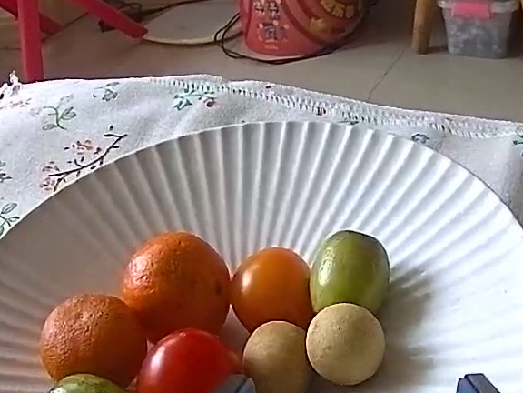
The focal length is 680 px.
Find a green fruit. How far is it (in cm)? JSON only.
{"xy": [348, 267], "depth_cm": 22.2}
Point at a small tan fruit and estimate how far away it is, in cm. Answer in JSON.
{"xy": [277, 367], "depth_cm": 20.7}
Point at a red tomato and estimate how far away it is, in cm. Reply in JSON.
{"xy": [181, 370], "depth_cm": 19.2}
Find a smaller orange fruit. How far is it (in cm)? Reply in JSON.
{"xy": [90, 334], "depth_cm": 19.8}
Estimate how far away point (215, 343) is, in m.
0.200
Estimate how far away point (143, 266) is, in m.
0.221
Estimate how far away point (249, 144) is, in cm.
29.0
